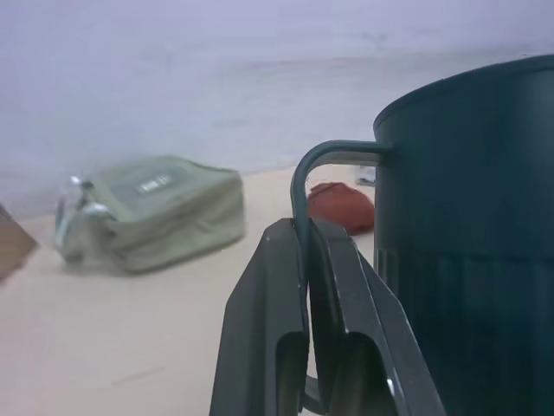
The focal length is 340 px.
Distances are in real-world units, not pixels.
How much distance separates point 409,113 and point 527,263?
0.168ft

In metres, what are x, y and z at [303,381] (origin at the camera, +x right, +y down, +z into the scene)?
(0.005, 0.034, 0.066)

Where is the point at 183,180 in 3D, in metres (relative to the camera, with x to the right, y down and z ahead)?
(-0.127, -0.039, 0.466)

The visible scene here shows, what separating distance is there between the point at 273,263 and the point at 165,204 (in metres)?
0.349

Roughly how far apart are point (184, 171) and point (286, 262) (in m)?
0.460

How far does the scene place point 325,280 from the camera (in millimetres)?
72

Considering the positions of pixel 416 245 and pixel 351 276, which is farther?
pixel 416 245

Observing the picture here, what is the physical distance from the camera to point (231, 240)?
0.385 metres

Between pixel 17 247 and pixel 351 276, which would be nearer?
pixel 351 276

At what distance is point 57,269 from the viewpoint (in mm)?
390

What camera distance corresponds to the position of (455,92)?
0.297 ft

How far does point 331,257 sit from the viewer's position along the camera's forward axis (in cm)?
7.3

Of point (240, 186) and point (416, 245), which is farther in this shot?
point (240, 186)

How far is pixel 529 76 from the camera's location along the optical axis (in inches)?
3.17

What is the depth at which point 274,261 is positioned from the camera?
72 mm

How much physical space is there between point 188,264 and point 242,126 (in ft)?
0.979

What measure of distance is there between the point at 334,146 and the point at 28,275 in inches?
16.42

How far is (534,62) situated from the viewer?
0.081 m

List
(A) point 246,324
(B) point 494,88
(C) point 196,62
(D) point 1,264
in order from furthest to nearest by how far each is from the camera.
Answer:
(C) point 196,62, (D) point 1,264, (B) point 494,88, (A) point 246,324

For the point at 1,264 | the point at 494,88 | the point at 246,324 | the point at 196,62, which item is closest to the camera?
the point at 246,324

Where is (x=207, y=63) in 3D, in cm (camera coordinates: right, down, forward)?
(-11.2, -23.4, 54.5)

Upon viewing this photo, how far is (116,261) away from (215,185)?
14.1 cm

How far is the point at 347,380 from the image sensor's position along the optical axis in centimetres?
6.3
